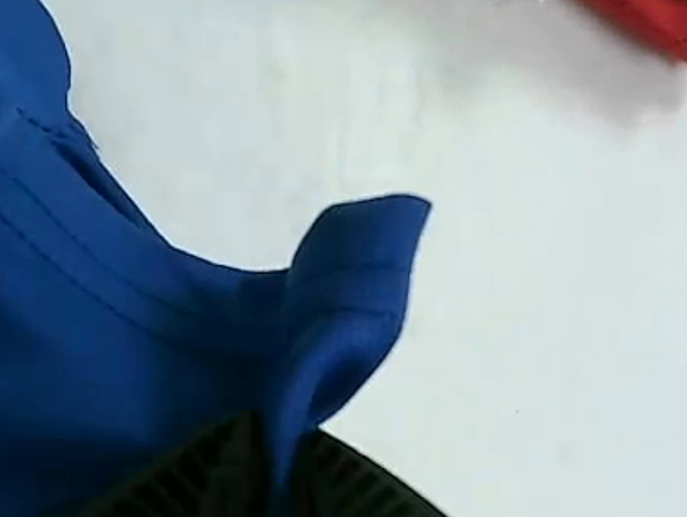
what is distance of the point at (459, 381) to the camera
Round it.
22 centimeters
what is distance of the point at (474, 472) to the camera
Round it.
22 centimeters
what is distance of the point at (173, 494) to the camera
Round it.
11 centimeters
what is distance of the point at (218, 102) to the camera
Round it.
20 centimeters
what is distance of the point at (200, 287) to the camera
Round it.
16 centimeters
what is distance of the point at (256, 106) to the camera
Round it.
21 centimeters
